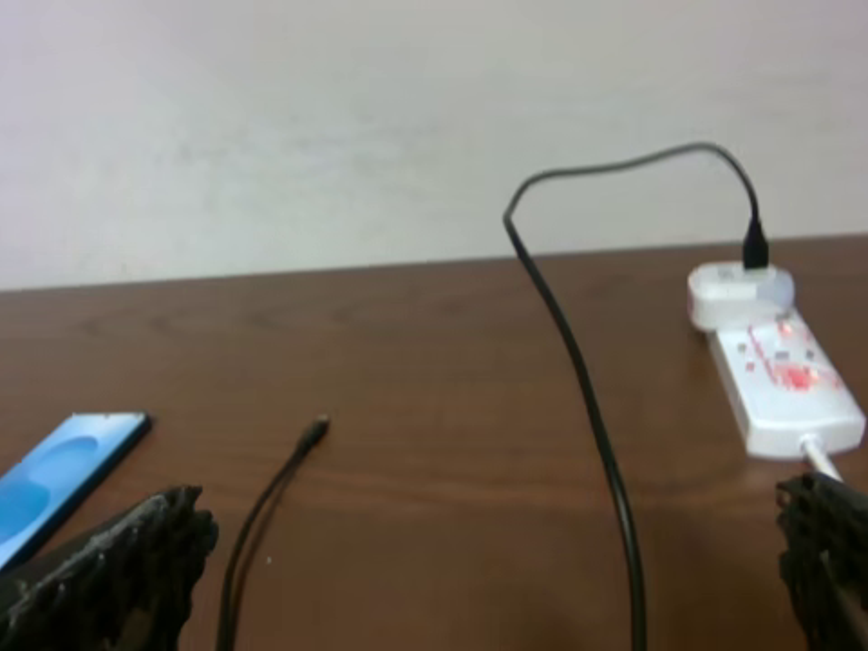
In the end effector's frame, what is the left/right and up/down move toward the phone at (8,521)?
29.5 centimeters to the left, 19.3 centimeters down
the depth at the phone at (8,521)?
36.3 centimeters
